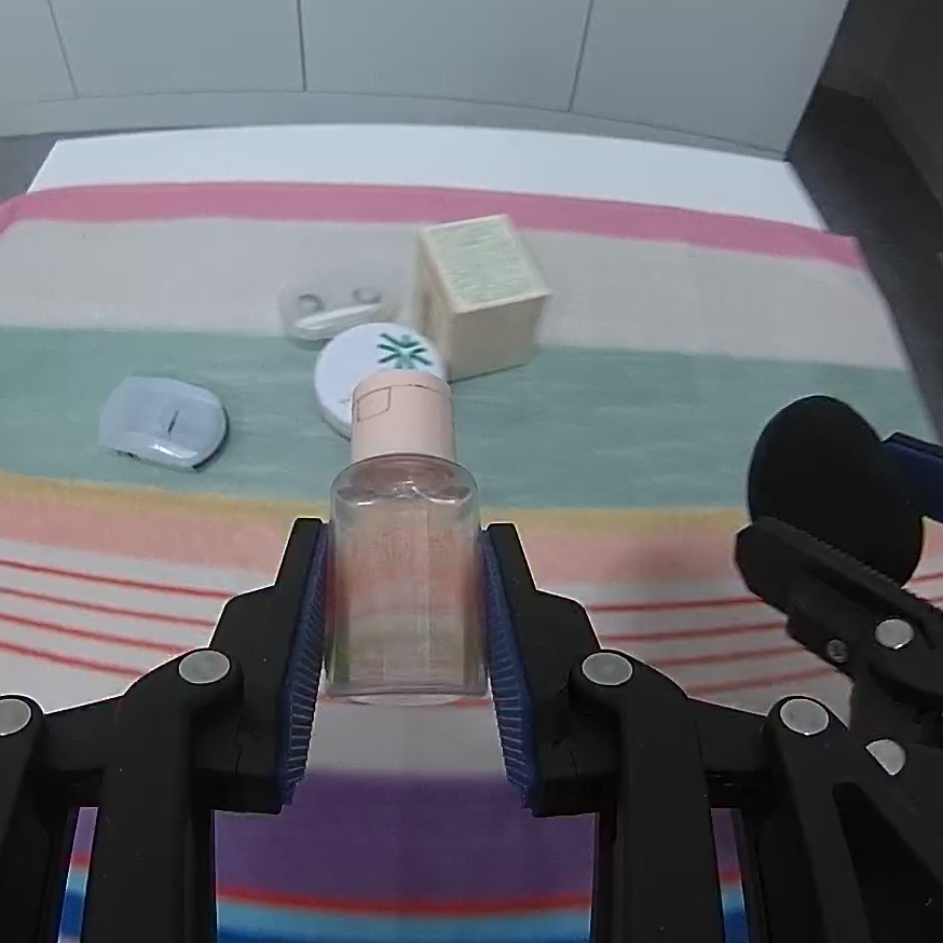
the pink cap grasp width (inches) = 0.7
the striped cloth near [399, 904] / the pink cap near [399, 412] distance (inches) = 7.2
